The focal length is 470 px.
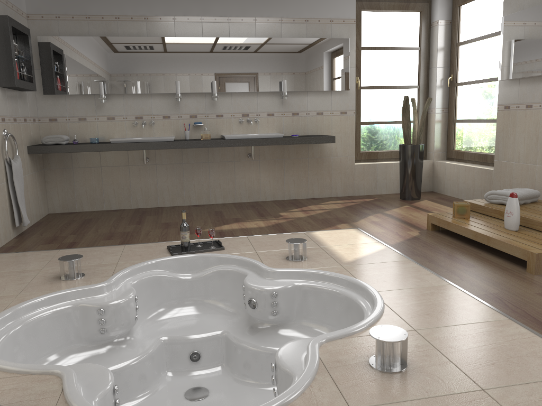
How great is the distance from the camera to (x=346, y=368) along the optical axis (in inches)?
72.9

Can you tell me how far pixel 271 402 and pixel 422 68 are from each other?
5.38 meters

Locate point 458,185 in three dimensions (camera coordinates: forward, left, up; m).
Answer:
(5.57, -2.22, 0.20)

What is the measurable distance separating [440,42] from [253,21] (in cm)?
236

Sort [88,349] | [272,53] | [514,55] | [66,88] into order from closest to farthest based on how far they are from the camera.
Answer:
[88,349]
[514,55]
[66,88]
[272,53]

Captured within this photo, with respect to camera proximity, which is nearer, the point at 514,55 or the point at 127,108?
the point at 514,55

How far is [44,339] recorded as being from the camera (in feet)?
8.57

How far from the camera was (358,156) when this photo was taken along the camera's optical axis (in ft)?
19.8

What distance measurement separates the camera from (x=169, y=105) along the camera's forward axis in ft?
17.5

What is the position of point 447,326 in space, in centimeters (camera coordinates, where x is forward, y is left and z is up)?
(220, -83, -58)

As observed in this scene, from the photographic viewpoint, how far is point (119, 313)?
9.06 feet

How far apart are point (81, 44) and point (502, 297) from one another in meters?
4.63

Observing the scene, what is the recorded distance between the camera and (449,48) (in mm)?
5868

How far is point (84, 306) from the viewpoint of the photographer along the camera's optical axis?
2.72m

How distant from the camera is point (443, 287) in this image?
270cm

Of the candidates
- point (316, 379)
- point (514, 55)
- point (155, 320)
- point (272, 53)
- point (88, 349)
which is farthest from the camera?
point (272, 53)

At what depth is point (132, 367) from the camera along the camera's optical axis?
275 cm

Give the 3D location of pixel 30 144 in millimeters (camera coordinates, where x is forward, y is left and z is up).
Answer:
(4797, 2453, 603)

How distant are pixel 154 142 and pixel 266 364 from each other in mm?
2855

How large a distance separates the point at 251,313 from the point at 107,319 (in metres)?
0.87

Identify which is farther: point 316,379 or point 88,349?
point 88,349

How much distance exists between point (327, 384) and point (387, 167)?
4559 mm
